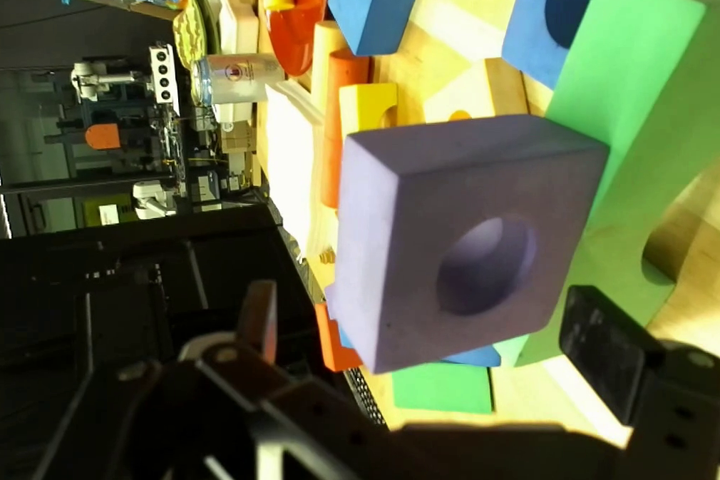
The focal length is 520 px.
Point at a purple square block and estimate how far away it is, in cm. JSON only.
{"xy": [416, 240], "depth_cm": 15.1}
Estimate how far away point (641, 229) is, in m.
0.190
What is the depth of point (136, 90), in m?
4.384
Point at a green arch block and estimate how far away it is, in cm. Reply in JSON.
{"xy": [623, 83], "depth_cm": 15.9}
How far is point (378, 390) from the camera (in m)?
0.620
